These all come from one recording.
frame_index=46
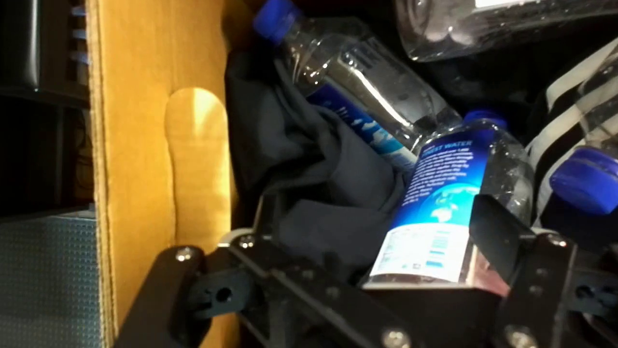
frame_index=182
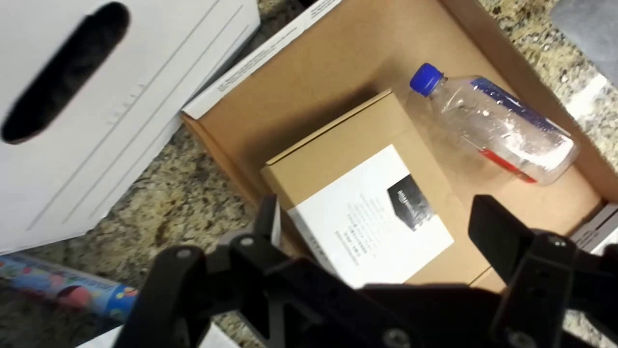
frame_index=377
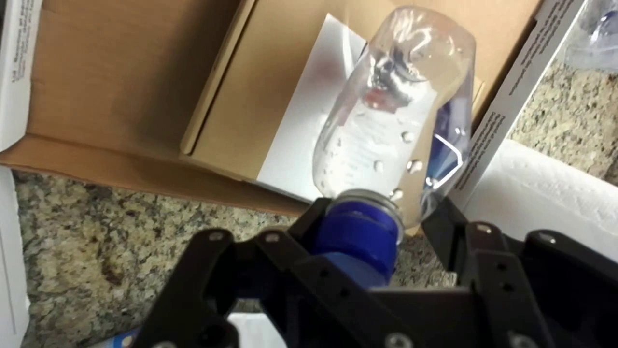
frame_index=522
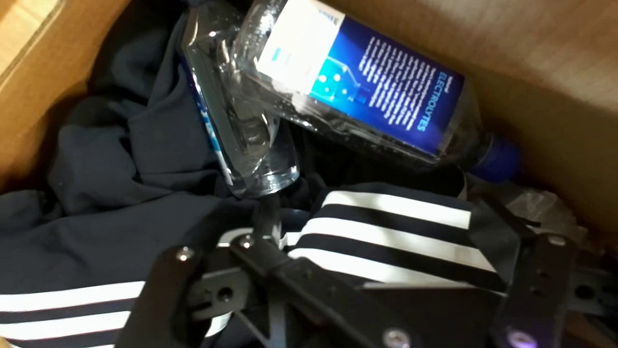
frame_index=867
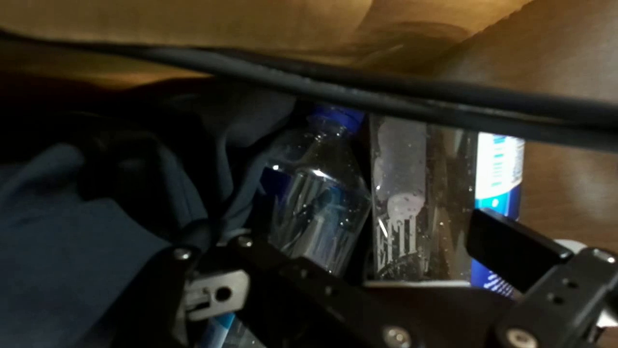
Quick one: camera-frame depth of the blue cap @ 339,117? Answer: 7.1 in.
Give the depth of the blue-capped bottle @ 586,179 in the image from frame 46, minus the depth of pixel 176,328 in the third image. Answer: 3.6 in.
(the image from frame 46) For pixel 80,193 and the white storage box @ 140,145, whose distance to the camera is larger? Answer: Pixel 80,193.
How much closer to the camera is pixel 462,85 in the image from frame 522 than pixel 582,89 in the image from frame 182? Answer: 9.5 in.
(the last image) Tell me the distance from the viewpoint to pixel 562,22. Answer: 5.9 in.
